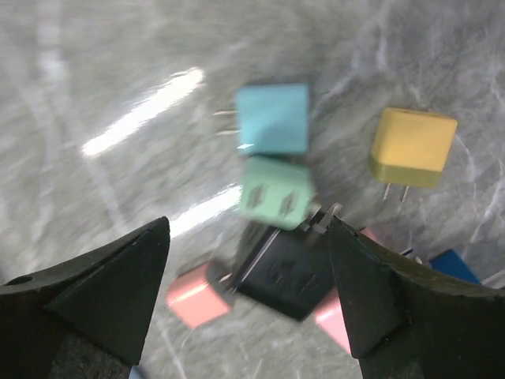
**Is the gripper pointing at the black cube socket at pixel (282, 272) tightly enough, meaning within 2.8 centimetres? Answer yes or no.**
No.

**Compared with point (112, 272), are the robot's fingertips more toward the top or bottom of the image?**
Top.

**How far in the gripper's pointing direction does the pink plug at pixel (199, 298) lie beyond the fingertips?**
1.0 centimetres.

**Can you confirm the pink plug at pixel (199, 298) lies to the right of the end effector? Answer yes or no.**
No.

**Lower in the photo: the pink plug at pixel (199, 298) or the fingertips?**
The pink plug at pixel (199, 298).

